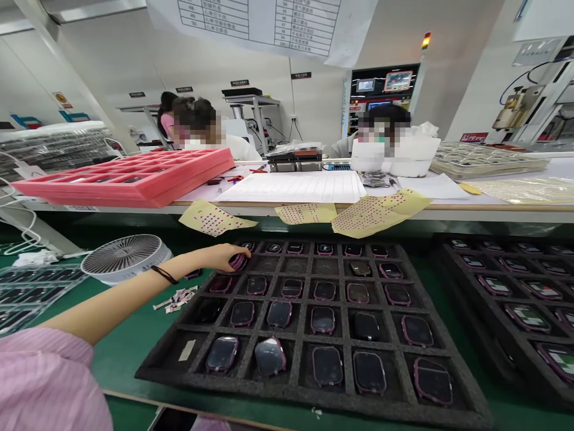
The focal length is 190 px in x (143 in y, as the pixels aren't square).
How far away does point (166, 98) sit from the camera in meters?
1.944

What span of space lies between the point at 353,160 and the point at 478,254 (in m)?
0.425

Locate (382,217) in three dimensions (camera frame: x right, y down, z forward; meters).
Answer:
(0.189, 0.004, 0.363)

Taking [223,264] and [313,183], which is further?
[313,183]

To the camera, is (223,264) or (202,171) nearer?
(223,264)

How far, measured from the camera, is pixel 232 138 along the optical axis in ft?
3.973

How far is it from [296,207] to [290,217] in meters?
0.038

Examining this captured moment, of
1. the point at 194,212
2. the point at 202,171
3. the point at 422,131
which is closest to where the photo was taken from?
the point at 422,131

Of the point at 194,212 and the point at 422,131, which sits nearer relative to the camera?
the point at 422,131

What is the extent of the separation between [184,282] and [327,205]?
45.0cm

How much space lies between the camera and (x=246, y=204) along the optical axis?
412mm

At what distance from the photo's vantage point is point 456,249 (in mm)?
413

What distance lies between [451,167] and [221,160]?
24.00 inches

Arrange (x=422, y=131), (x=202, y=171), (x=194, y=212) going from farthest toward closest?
(x=202, y=171)
(x=194, y=212)
(x=422, y=131)

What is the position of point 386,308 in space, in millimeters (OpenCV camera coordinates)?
(171, 209, 311)

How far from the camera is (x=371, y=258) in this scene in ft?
1.408

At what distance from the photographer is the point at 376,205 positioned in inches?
13.48

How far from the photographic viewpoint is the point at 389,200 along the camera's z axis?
1.078 ft

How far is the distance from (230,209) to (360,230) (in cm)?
29.2

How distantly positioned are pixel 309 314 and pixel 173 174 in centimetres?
45.8

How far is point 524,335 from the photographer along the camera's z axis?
0.798 feet

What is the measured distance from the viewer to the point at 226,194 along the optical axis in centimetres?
43.8

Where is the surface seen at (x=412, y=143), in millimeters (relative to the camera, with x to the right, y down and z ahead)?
(283, -216, 411)
